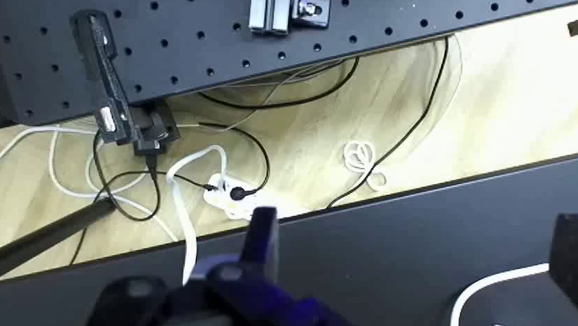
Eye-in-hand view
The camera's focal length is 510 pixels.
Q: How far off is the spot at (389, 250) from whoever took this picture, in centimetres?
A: 47.7cm.
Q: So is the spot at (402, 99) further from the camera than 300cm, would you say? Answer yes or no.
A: No.
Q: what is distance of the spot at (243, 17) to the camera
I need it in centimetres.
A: 45.3cm.
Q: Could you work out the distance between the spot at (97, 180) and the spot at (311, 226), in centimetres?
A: 91.2cm.
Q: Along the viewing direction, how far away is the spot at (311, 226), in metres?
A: 0.476m.
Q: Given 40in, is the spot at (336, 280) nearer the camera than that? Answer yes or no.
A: Yes.
